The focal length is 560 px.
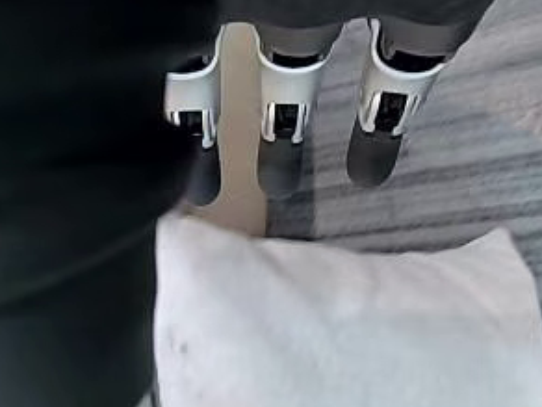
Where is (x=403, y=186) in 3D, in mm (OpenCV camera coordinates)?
(142, -17, 608)

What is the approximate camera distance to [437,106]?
603 mm

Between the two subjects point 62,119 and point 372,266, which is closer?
point 62,119

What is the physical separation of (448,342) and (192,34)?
417 millimetres

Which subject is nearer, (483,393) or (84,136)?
(84,136)

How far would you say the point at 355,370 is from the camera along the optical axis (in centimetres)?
37.3

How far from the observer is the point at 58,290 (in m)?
0.059

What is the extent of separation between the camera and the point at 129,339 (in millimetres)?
68

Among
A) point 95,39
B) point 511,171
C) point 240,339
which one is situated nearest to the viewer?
point 95,39

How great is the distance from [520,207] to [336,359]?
0.288 m

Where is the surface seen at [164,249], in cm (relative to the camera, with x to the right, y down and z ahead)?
(-7.0, 3.1, 36.9)

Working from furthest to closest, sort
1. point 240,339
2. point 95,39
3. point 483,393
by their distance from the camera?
point 483,393, point 240,339, point 95,39

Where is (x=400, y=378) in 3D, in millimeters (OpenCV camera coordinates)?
(91, 123, 390)

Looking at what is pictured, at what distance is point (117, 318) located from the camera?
66 millimetres

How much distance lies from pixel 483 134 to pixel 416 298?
217 millimetres

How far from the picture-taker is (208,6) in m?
0.064

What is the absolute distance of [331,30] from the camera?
0.434 feet

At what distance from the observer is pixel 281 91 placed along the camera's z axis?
16.3 cm

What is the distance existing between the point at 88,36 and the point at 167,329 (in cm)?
30.3

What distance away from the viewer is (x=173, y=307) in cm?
34.4

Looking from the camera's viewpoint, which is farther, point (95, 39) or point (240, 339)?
point (240, 339)

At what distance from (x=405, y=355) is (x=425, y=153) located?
0.868 ft
